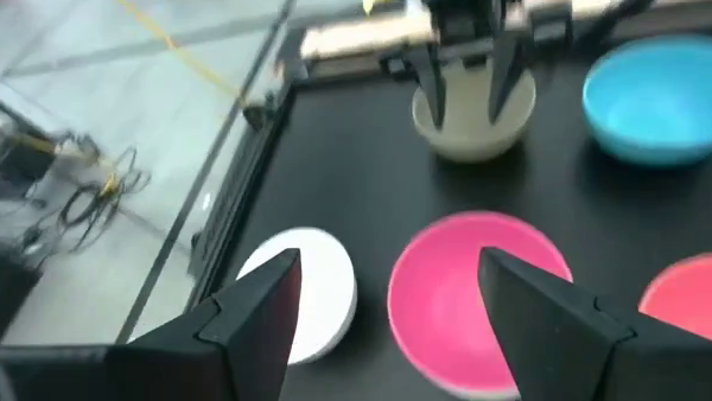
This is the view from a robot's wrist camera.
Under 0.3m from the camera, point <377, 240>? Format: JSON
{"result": false}
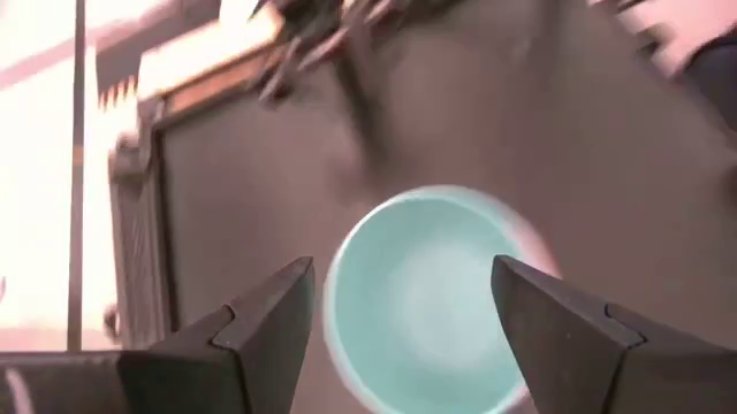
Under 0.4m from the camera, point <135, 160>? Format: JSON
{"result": false}
